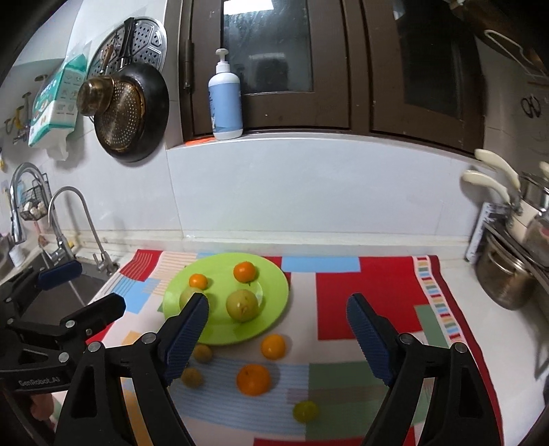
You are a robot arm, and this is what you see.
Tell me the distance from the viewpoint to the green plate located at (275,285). The camera is 36.2cm from the green plate located at (275,285).
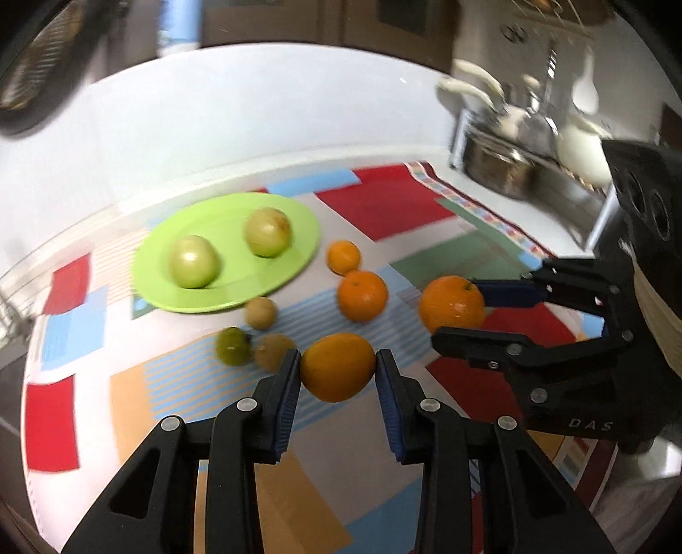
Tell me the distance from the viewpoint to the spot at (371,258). The camera is 28.2cm from the spot at (371,258).
